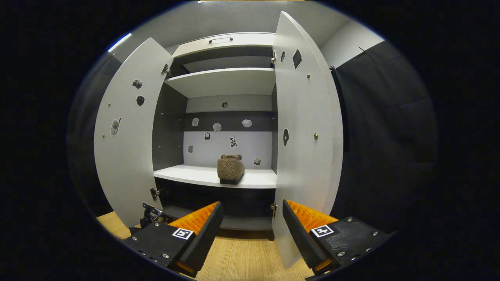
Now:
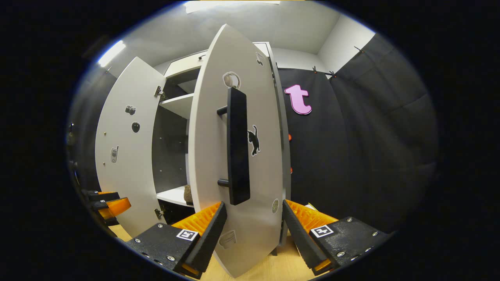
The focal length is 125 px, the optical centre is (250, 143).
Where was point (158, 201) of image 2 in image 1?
[155, 179]
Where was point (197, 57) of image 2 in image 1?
[206, 40]
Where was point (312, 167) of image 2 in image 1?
hidden
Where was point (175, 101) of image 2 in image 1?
[181, 78]
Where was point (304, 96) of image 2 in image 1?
hidden
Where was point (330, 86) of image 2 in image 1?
hidden
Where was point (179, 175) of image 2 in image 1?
[177, 153]
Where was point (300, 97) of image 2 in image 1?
hidden
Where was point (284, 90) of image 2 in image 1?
hidden
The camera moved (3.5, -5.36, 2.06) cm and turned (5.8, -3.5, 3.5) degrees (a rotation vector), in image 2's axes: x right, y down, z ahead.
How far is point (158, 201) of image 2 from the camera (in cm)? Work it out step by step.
Same point in image 1: (155, 179)
Lens distortion: too large to triangulate
Depth by eye ≈ 38.3 cm
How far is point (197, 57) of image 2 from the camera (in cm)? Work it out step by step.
Same point in image 1: (206, 40)
Lens distortion: too large to triangulate
Depth by eye ≈ 45.9 cm
